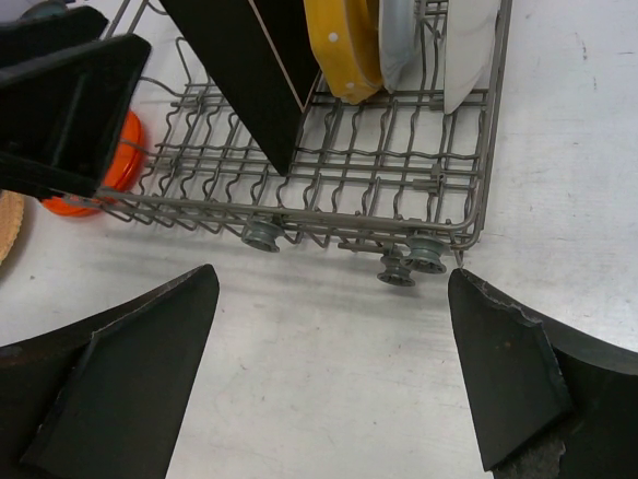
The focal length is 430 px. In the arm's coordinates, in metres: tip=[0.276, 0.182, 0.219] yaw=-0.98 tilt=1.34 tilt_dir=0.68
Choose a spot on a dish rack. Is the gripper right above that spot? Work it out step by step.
Dish rack: at (387, 180)
Where the gripper would land: (429, 363)
Offset right in the picture ≈ -0.026 m
Offset up in the picture ≈ 0.157 m
Picture right, in the arm's axes = (cos(yaw), sin(yaw)) = (cos(-0.98), sin(-0.98)) = (0.557, -0.830)
Picture up, in the arm's axes = (-sin(yaw), cos(yaw)) = (0.830, 0.557)
Move = offset right · picture right + offset up · picture up = -0.026 · (0.557, -0.830) + 0.157 · (0.830, 0.557) = (0.116, 0.109) m
Goal = tip + move = (0.276, 0.182) + (0.116, 0.109) = (0.392, 0.291) m
Length of the move = √(0.116² + 0.109²) = 0.159 m
Lined up (within 0.02 m)? 0.159 ≥ 0.02, so no
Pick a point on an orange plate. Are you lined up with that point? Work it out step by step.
Orange plate: at (120, 176)
Where the gripper would land: (429, 363)
Offset right in the picture ≈ -0.322 m
Offset up in the picture ≈ 0.205 m
Picture right, in the arm's axes = (cos(yaw), sin(yaw)) = (cos(-0.98), sin(-0.98)) = (0.557, -0.830)
Picture up, in the arm's axes = (-sin(yaw), cos(yaw)) = (0.830, 0.557)
Move = offset right · picture right + offset up · picture up = -0.322 · (0.557, -0.830) + 0.205 · (0.830, 0.557) = (-0.009, 0.381) m
Goal = tip + move = (0.276, 0.182) + (-0.009, 0.381) = (0.267, 0.563) m
Length of the move = √((-0.009)² + 0.381²) = 0.381 m
Lined up (within 0.02 m)? 0.381 ≥ 0.02, so no
